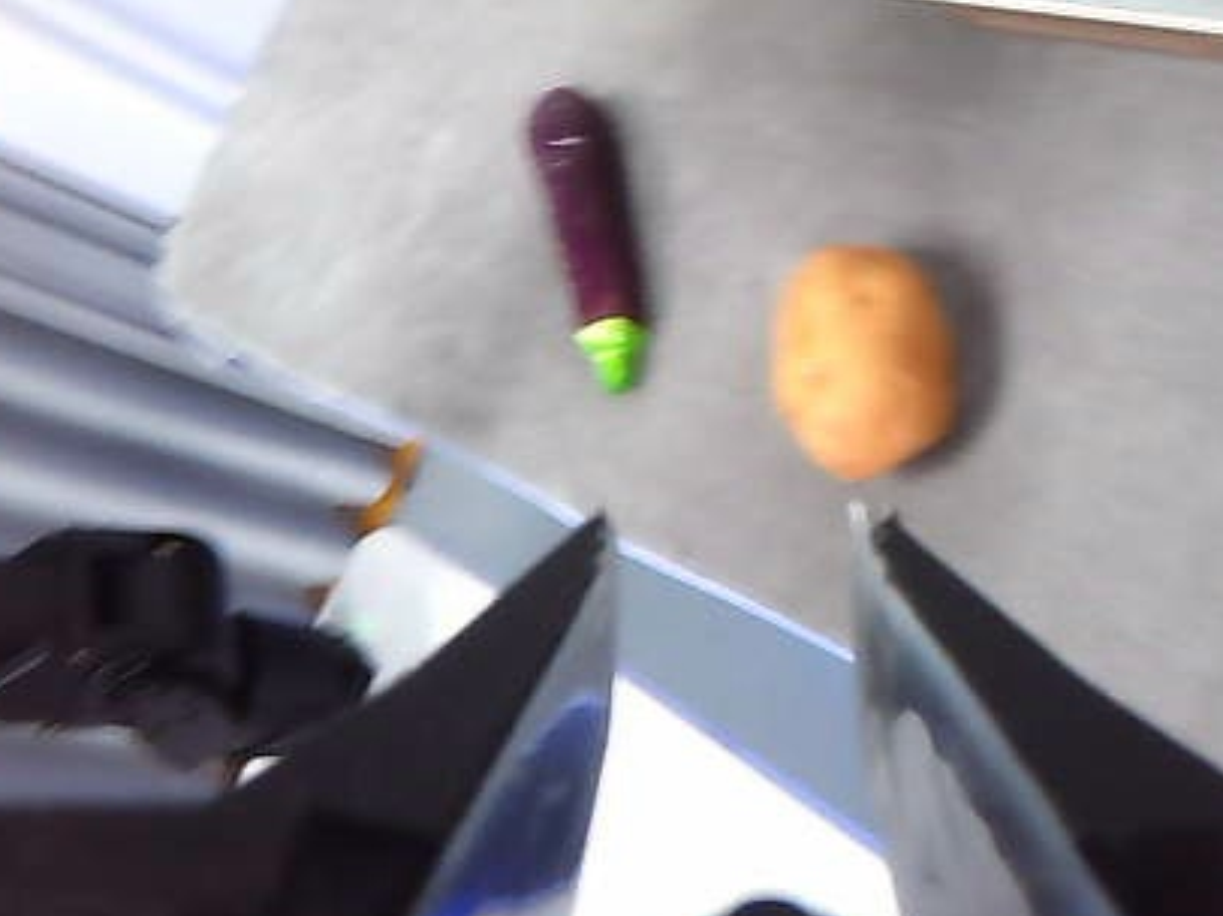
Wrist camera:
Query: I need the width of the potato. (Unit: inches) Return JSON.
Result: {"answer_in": 2.6}
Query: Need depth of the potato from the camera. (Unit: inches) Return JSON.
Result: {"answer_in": 18.7}
